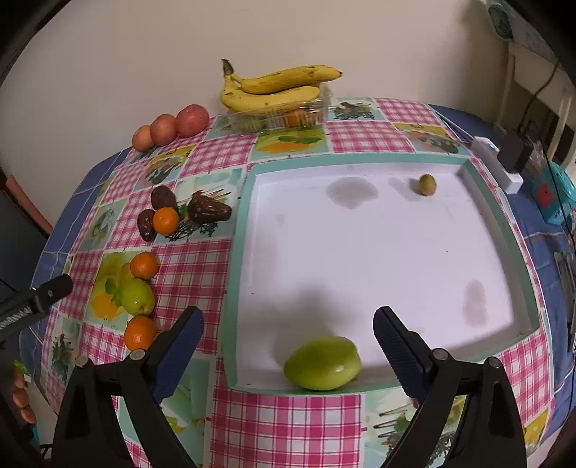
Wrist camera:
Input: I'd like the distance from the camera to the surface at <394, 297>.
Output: 17.1cm.
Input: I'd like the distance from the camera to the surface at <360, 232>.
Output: 21.0cm.
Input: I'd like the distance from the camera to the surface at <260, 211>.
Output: 24.5cm.
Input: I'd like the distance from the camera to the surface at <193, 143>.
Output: 39.3cm.
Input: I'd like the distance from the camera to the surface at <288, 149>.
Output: 30.1cm.
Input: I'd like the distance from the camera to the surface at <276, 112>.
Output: 31.1cm.
